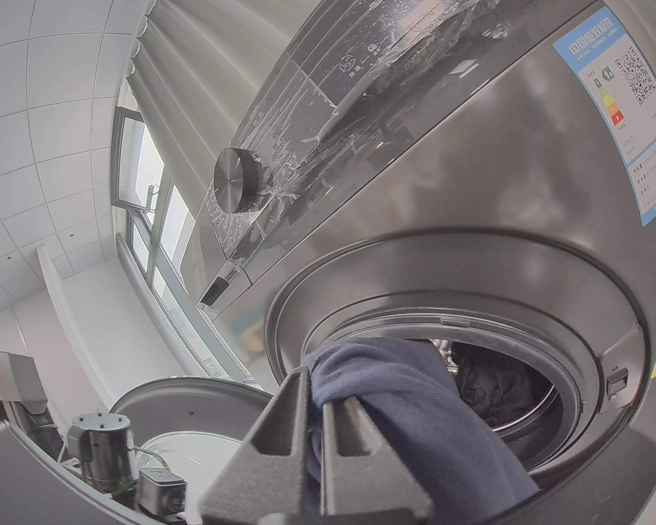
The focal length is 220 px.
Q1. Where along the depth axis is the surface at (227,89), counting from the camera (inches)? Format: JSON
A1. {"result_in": 29.1}

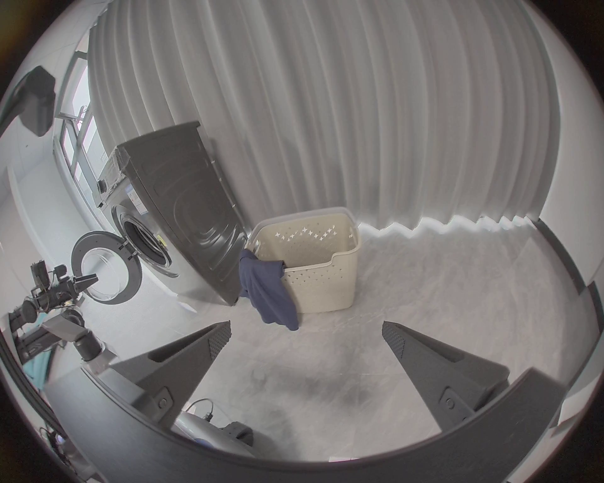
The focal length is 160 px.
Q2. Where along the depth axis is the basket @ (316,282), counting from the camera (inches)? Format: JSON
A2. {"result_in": 20.4}

